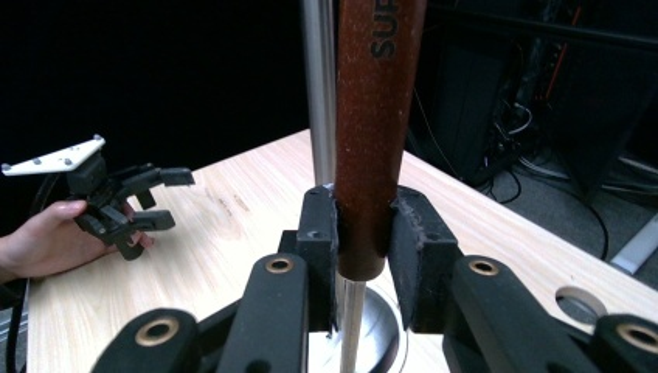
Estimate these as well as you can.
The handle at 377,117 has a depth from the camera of 7 cm.
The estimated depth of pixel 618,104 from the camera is 121 cm.
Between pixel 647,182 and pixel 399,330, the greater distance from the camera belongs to pixel 647,182.
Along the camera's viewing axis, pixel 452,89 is 142 cm out.
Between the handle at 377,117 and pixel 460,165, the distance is 163 cm.
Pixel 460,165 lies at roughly 158 cm from the camera.
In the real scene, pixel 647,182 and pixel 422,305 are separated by 210 cm, point to point.
